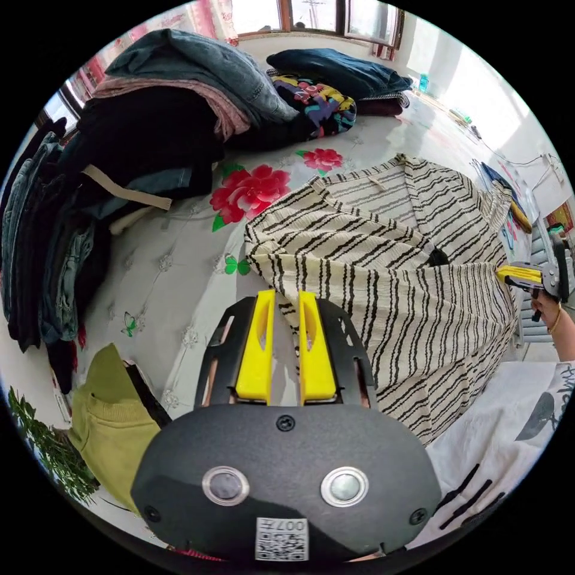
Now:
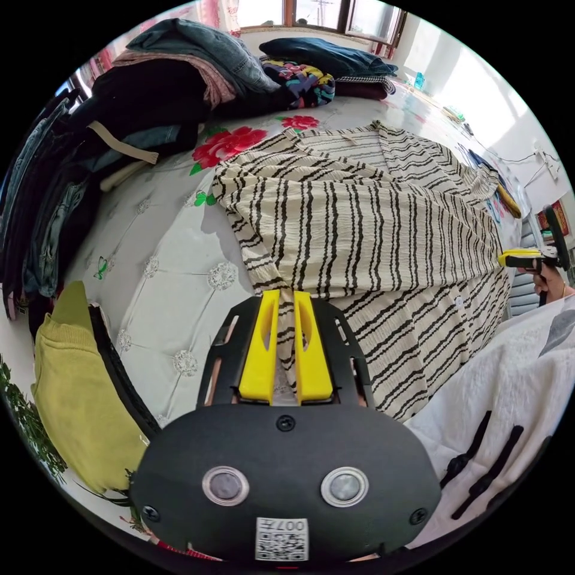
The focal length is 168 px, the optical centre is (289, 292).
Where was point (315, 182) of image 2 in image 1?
[351, 255]
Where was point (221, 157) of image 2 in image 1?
[244, 210]
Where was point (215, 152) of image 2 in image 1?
[236, 201]
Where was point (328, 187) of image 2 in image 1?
[365, 262]
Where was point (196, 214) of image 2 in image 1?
[229, 284]
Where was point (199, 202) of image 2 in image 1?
[230, 270]
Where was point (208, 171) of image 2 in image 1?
[233, 227]
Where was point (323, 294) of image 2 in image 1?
hidden
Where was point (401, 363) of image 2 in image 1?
[413, 410]
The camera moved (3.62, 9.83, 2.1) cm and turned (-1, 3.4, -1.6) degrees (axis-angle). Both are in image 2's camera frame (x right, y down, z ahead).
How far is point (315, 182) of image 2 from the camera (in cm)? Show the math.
In image 1: (351, 255)
Lens distortion: too large to triangulate
Depth by eye ≈ 19.8 cm
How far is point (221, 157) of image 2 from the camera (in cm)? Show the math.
In image 1: (244, 210)
Lens distortion: too large to triangulate
Depth by eye ≈ 23.6 cm
